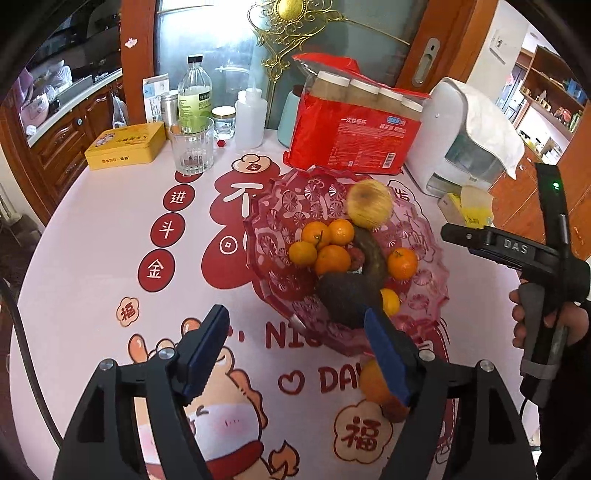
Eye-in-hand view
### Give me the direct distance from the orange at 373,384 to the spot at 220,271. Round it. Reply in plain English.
It comes to 23cm.

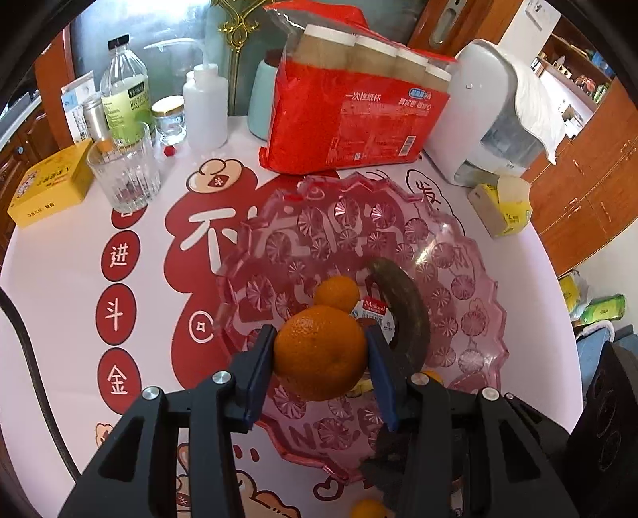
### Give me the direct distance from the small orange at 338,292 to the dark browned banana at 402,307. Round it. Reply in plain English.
It comes to 7cm.

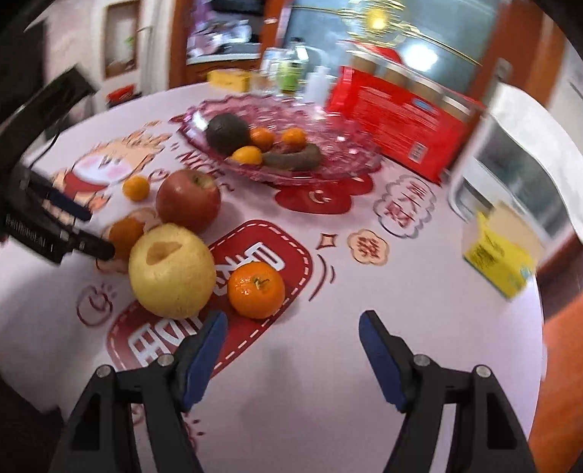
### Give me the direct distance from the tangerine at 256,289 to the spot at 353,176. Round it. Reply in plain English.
It comes to 14cm.

